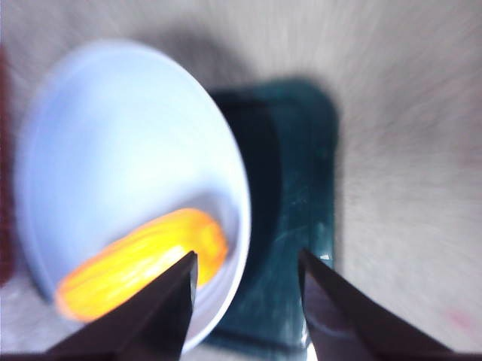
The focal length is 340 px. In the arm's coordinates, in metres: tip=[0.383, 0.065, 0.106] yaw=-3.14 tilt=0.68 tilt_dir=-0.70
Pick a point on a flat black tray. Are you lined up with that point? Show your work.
Flat black tray: at (294, 211)
Where the gripper would land if it went straight down: (317, 239)
Error right in the image ≈ -0.014 m
Error up in the image ≈ 0.015 m
Image right, in the arm's axes = (cos(yaw), sin(yaw)) = (cos(-3.14), sin(-3.14)) = (-1.000, -0.002)
Image up, in the arm's axes = (-sin(yaw), cos(yaw)) = (0.002, -1.000)
Move = error right × image right + error up × image up = -0.014 × (-1.000, -0.002) + 0.015 × (0.002, -1.000) = (0.014, -0.015) m
New position = tip + move = (0.383, 0.065) + (0.014, -0.015) = (0.397, 0.050) m
Length of the move = √(0.014² + (-0.015)²) = 0.021 m
Lined up (within 0.02 m)? 0.021 ≥ 0.02, so no
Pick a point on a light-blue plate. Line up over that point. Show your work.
Light-blue plate: at (106, 135)
Where the gripper would land if it went straight down: (317, 239)
Error right in the image ≈ -0.157 m
Error up in the image ≈ 0.066 m
Image right, in the arm's axes = (cos(yaw), sin(yaw)) = (cos(-3.14), sin(-3.14)) = (-1.000, -0.002)
Image up, in the arm's axes = (-sin(yaw), cos(yaw)) = (0.002, -1.000)
Move = error right × image right + error up × image up = -0.157 × (-1.000, -0.002) + 0.066 × (0.002, -1.000) = (0.157, -0.066) m
New position = tip + move = (0.383, 0.065) + (0.157, -0.066) = (0.540, -0.001) m
Length of the move = √(0.157² + (-0.066)²) = 0.170 m
Lined up before the move (within 0.02 m)? 0.170 ≥ 0.02, so no
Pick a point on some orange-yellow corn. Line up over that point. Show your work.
Orange-yellow corn: at (139, 262)
Where the gripper would land if it went straight down: (317, 239)
Error right in the image ≈ -0.085 m
Error up in the image ≈ -0.014 m
Image right, in the arm's axes = (cos(yaw), sin(yaw)) = (cos(-3.14), sin(-3.14)) = (-1.000, -0.002)
Image up, in the arm's axes = (-sin(yaw), cos(yaw)) = (0.002, -1.000)
Move = error right × image right + error up × image up = -0.085 × (-1.000, -0.002) + (-0.014) × (0.002, -1.000) = (0.085, 0.014) m
New position = tip + move = (0.383, 0.065) + (0.085, 0.014) = (0.468, 0.079) m
Length of the move = √(0.085² + 0.014²) = 0.086 m
Lined up before the move (within 0.02 m)? 0.086 ≥ 0.02, so no
